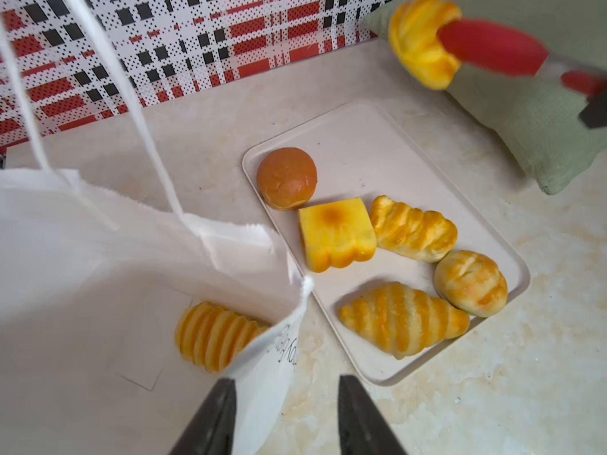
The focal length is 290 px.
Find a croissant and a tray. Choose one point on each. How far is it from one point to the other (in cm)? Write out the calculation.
Croissant: at (396, 317), depth: about 32.7 cm
Tray: at (370, 162), depth: about 48.1 cm
Gap in the image plane: about 19.6 cm
Depth gap = 48.1 - 32.7 = 15.4 cm
Total distance = sqrt(gap in the image plane^2 + depth gap^2) = sqrt(19.6^2 + 15.4^2) = 24.9 cm
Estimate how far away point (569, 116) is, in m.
0.375
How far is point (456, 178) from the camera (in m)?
0.462
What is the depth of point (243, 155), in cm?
50.0
